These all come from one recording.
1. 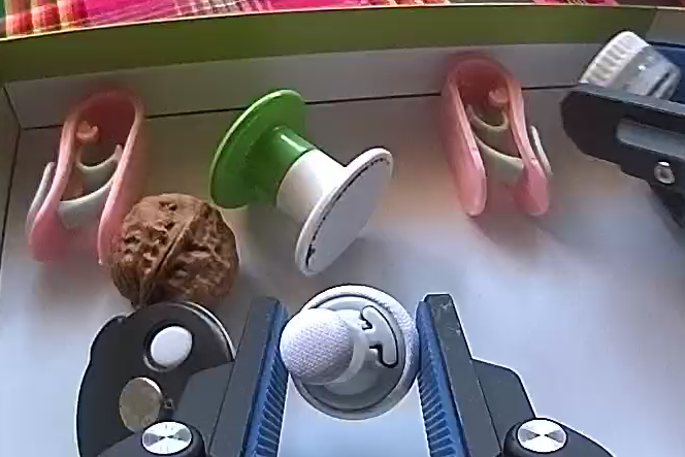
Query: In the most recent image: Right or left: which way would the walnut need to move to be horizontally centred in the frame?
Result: right
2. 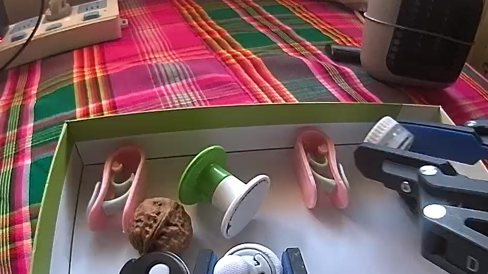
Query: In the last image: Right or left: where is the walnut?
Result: left
